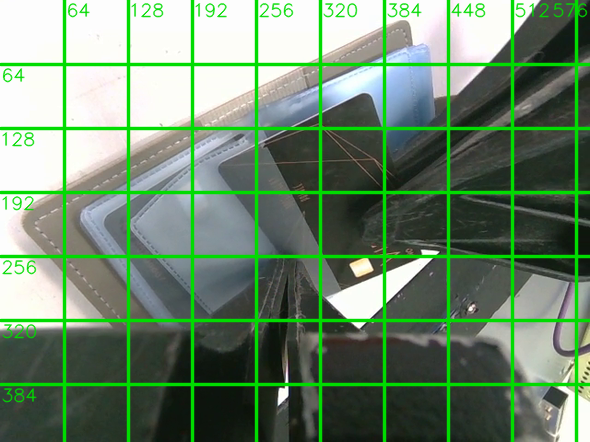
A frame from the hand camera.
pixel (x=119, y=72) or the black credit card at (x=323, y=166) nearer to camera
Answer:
Pixel (x=119, y=72) is the nearer one.
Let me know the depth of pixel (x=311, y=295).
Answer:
Somewhere near 0.099 m.
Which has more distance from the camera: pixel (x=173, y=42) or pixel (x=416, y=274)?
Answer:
Pixel (x=416, y=274) is deeper.
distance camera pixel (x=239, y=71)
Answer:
Somewhere near 0.122 m.
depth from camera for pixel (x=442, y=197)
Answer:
Approximately 0.118 m.
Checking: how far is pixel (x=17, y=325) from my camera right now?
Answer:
It's about 0.106 m away.
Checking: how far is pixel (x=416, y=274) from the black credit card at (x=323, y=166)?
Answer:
Somewhere around 0.139 m.
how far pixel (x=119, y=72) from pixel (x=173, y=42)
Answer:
About 0.019 m, straight-line.
